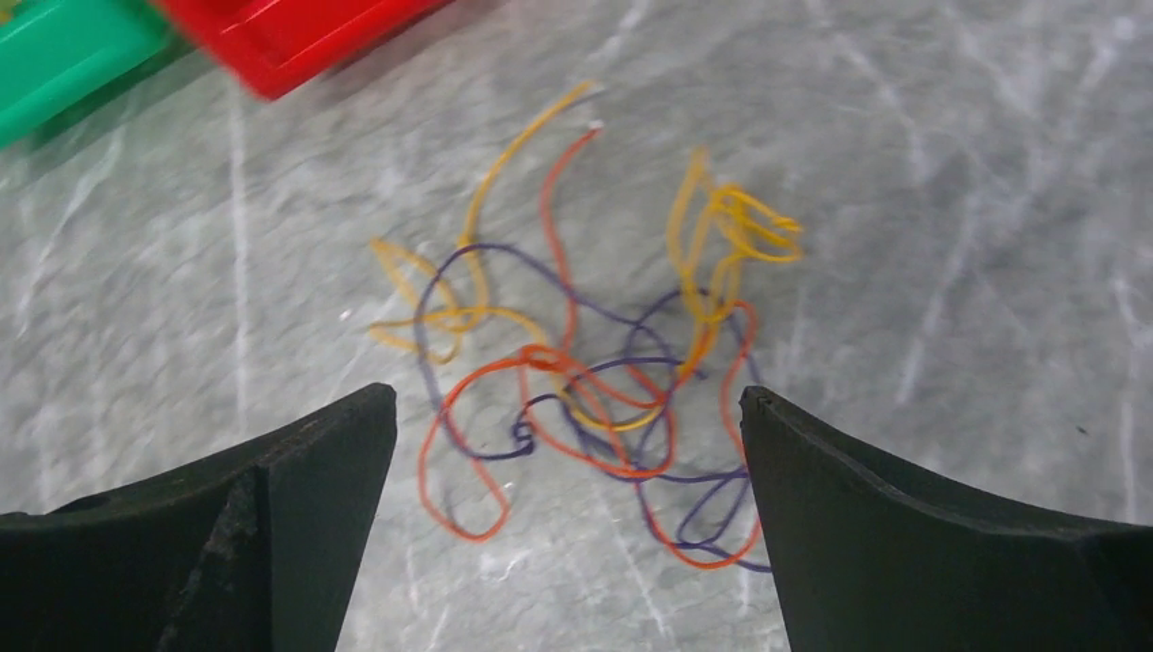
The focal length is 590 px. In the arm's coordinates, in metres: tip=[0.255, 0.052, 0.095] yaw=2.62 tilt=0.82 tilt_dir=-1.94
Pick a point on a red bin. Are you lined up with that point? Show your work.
Red bin: pixel (278, 40)
Spot straight below the gripper: (609, 357)
Error right in the picture ≈ -0.111 m
Error up in the picture ≈ 0.115 m
Picture right, in the arm's axes = (cos(yaw), sin(yaw)) = (cos(2.62), sin(2.62)) = (-0.867, 0.498)
Picture up, in the arm's axes = (-sin(yaw), cos(yaw)) = (-0.498, -0.867)
Move = error right × picture right + error up × picture up = -0.111 × (-0.867, 0.498) + 0.115 × (-0.498, -0.867) = (0.039, -0.155) m
Target = tip + move = (0.255, 0.052) + (0.039, -0.155) = (0.294, -0.103) m
Length of the move = √(0.039² + (-0.155)²) = 0.160 m
Lined up (within 0.02 m)? 0.160 ≥ 0.02, so no
